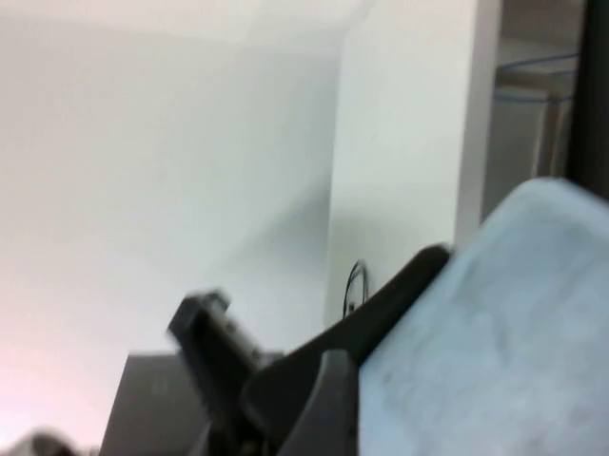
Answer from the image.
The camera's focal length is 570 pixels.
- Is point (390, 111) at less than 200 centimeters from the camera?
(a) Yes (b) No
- (a) Yes
